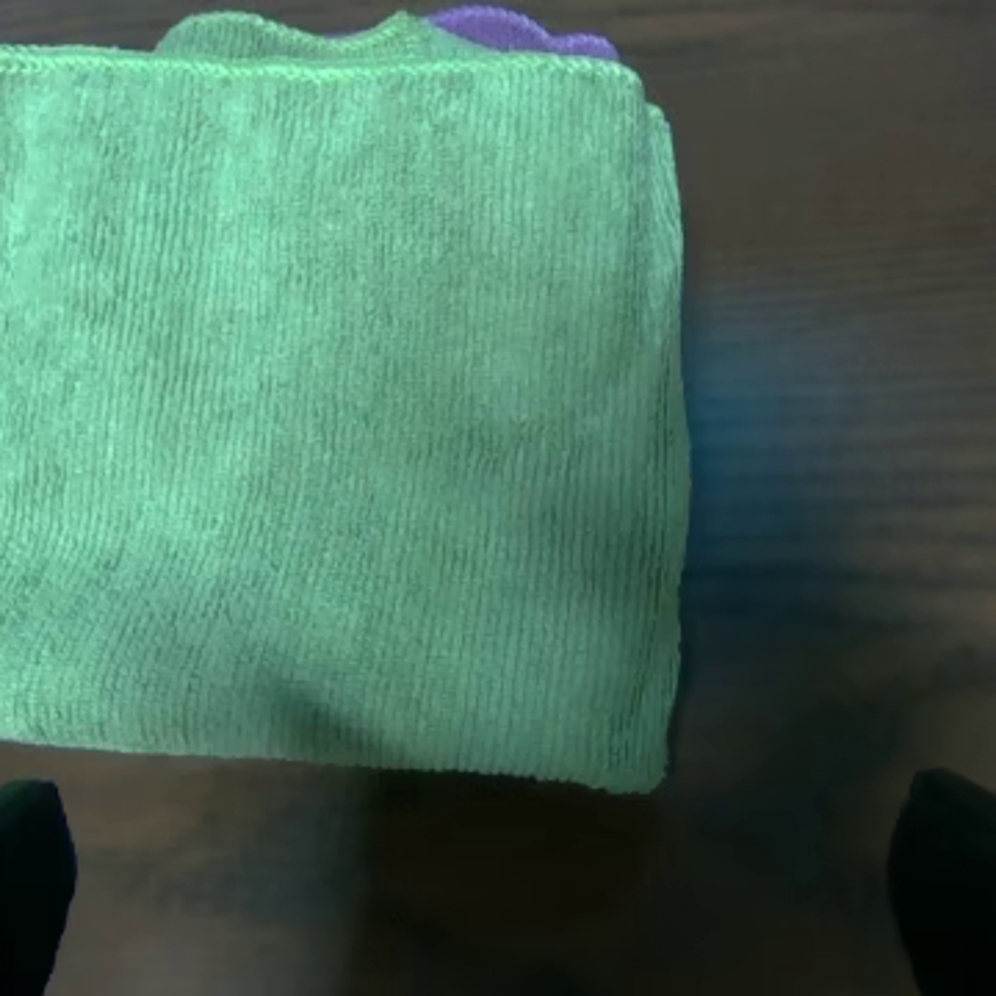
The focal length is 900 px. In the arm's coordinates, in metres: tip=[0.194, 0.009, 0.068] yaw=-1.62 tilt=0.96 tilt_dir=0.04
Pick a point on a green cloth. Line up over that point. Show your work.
Green cloth: pixel (269, 513)
Spot straight below the gripper: (511, 891)
Error right in the picture ≈ -0.038 m
Error up in the picture ≈ 0.056 m
Picture right, in the arm's axes = (cos(yaw), sin(yaw)) = (cos(-1.62), sin(-1.62)) = (-0.049, -0.999)
Picture up, in the arm's axes = (-sin(yaw), cos(yaw)) = (0.999, -0.049)
Move = error right × picture right + error up × picture up = -0.038 × (-0.049, -0.999) + 0.056 × (0.999, -0.049) = (0.058, 0.035) m
Target = tip + move = (0.194, 0.009) + (0.058, 0.035) = (0.252, 0.044) m
Length of the move = √(0.058² + 0.035²) = 0.068 m
Lined up already (within 0.02 m)? 0.068 ≥ 0.02, so no
